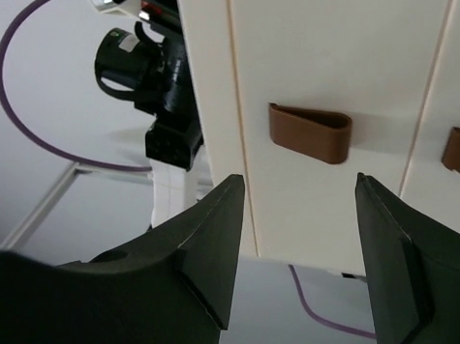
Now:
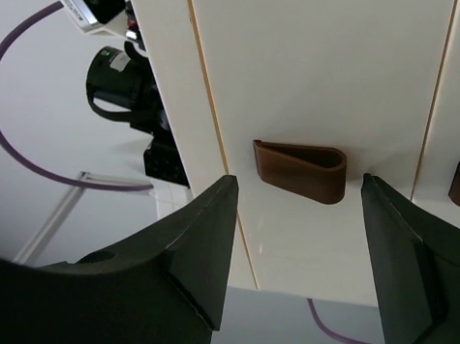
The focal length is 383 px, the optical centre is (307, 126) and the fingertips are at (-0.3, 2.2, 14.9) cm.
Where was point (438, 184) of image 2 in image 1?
[432, 149]
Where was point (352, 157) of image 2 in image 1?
[357, 122]
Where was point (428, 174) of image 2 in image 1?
[424, 139]
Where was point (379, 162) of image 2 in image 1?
[380, 127]
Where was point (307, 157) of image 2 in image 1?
[317, 118]
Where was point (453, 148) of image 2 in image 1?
[447, 115]
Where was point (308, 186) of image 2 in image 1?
[316, 147]
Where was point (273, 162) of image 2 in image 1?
[285, 124]
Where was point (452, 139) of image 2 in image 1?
[447, 107]
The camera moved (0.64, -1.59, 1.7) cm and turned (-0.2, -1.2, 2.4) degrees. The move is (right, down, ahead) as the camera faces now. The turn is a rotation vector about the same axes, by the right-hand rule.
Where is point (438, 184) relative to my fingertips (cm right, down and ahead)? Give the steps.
Same point in image 1: (432, 149)
Lens distortion: small
Corrected for the turn = (432, 149) rotated by (0.2, 1.2, -2.4) degrees = (442, 142)
Parallax in y = 142 - 184 = -42 px
Pixels from centre = 142 - 126 = 16 px
Depth = (focal length * move down - pixels from centre * move ahead) / parallax = (383 * (-1.59) - 16 * 1.7) / (-42) = (-608.97 - 27.2) / (-42) = -636.17 / (-42) = 15.1 cm
Right of the camera = (x - centre x) * depth / focal length = (438 - 307) * 15.1 / 383 = 5.2 cm
Down from the camera = (y - centre y) * depth / focal length = (184 - 126) * 15.1 / 383 = 2.3 cm
From the fingertips = (right, down, depth) - fingertips = (5.2, 2.3, 15.1) - (-0.3, 2.2, 14.9) = (5.5, 0.1, 0.2) cm
Would the fingertips close on that exact spot? no
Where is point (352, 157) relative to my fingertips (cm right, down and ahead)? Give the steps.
Same point in image 1: (357, 122)
Lens distortion: small
Corrected for the turn = (357, 122) rotated by (0.2, 1.2, -2.4) degrees = (365, 118)
Parallax in y = 118 - 157 = -39 px
Pixels from centre = 118 - 126 = -8 px
Depth = (focal length * move down - pixels from centre * move ahead) / parallax = (383 * (-1.59) - (-8) * 1.7) / (-39) = (-608.97 - (-13.6)) / (-39) = -595.37 / (-39) = 15.3 cm
Right of the camera = (x - centre x) * depth / focal length = (352 - 307) * 15.3 / 383 = 1.8 cm
Down from the camera = (y - centre y) * depth / focal length = (157 - 126) * 15.3 / 383 = 1.2 cm
From the fingertips = (right, down, depth) - fingertips = (1.8, 1.2, 15.3) - (-0.3, 2.2, 14.9) = (2.1, -1.0, 0.4) cm
Would the fingertips close on that exact spot? maybe
